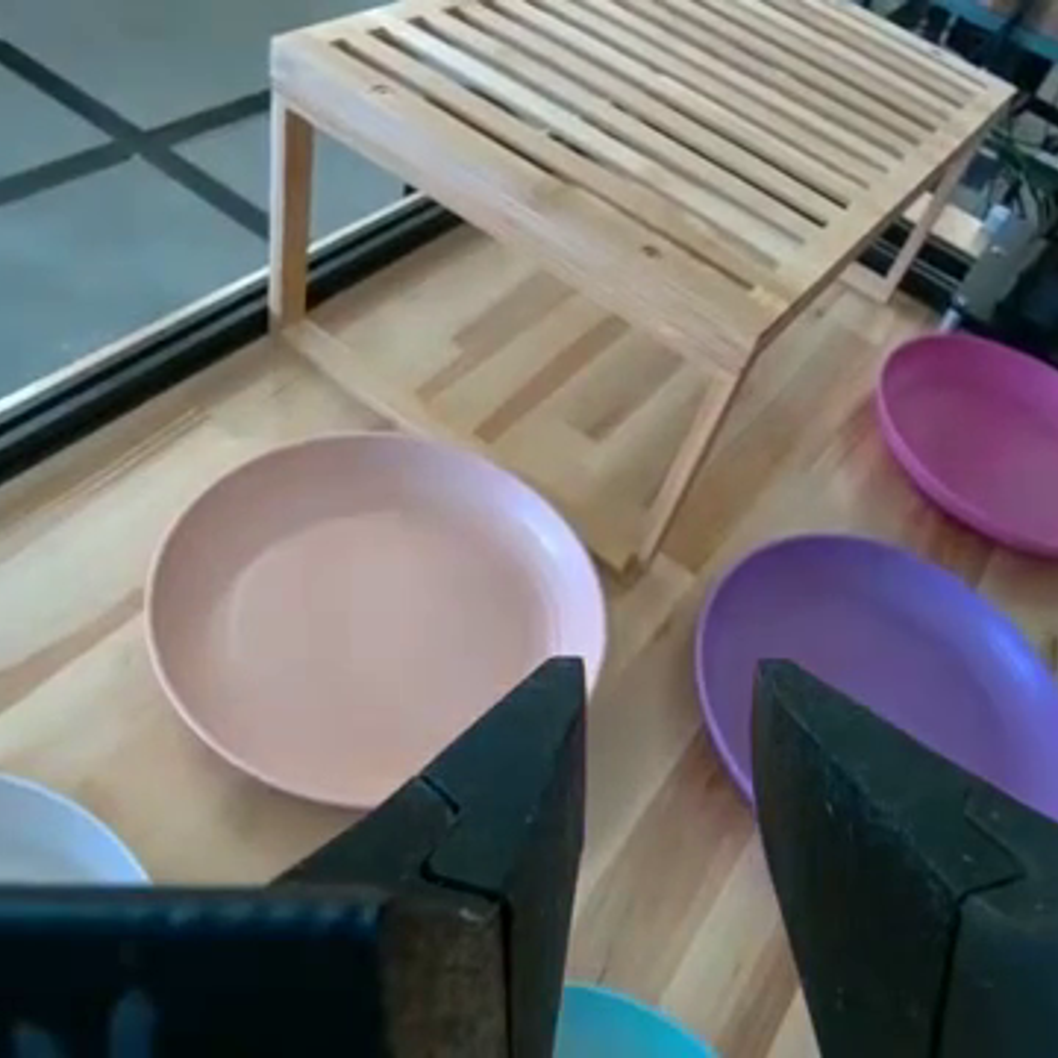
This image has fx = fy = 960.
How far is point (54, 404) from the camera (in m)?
0.45
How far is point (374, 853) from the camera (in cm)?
6.2
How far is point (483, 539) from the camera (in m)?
0.48
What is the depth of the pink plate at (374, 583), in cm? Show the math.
Real size ≈ 19.0 cm
Edge pixels: (177, 710), (542, 502)
Size in pixels = √((542 − 177)² + (710 − 502)²) = 420 px
Distance from the camera = focal length × real size ÷ size in pixels = 960 × 19.0 ÷ 420 = 43.4 cm
